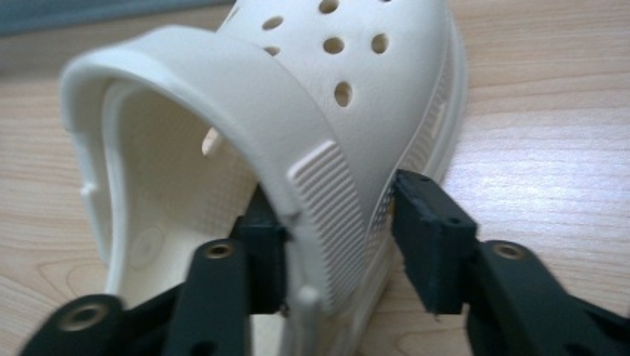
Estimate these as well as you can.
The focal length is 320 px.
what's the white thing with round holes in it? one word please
clog

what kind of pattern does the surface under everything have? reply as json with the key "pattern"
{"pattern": "wood grain"}

Looking at this photo, would you say the spot at pixel column 471, row 66 is nearer to the camera than the spot at pixel column 275, row 284?
No.

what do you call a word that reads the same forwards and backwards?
a palindrome

How far into the scene is the spot near column 338, row 215, counting from the camera?
7 centimetres.

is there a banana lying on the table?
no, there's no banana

